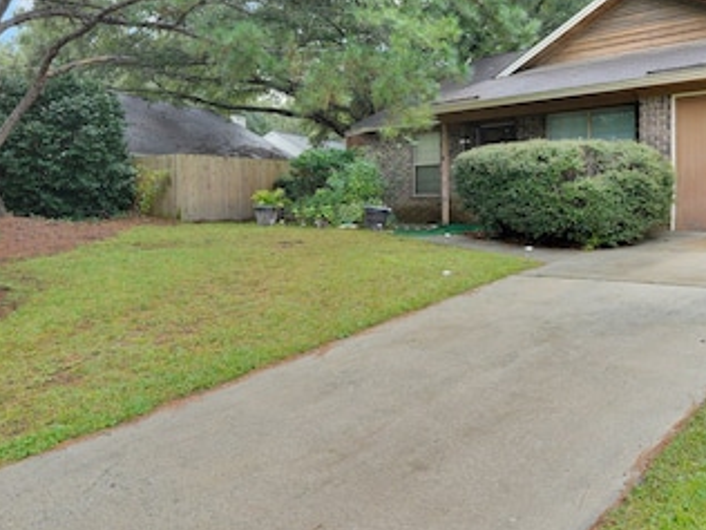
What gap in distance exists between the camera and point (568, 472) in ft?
7.61

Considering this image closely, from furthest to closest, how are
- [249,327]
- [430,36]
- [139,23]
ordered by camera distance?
[139,23] > [430,36] > [249,327]

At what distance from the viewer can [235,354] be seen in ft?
13.4

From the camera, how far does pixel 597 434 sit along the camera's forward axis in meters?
2.57

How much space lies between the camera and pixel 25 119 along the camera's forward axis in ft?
43.4

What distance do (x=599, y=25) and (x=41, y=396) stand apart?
12.2m

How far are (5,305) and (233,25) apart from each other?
5531 mm

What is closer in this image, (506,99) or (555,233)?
(555,233)

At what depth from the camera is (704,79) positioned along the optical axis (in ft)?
27.0

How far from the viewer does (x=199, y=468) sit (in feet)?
8.77

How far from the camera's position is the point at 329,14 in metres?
12.4

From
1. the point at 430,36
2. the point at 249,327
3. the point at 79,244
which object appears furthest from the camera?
the point at 79,244

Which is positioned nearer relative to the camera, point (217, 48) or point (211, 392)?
point (211, 392)

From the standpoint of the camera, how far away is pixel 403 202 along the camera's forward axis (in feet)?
44.4

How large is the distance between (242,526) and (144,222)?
1175 cm

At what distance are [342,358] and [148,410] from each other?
3.83 ft

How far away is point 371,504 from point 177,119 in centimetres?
2039

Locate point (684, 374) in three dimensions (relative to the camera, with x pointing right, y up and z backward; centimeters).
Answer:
(182, -59, -308)

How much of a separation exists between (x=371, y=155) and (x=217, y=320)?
995cm

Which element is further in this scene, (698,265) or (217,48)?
(217,48)

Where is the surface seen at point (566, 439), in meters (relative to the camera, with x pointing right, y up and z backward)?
(0.95, -0.75, -2.57)

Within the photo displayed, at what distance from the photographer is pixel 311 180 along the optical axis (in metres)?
13.6

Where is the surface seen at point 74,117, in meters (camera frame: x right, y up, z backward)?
(-5.88, 3.26, -13.29)
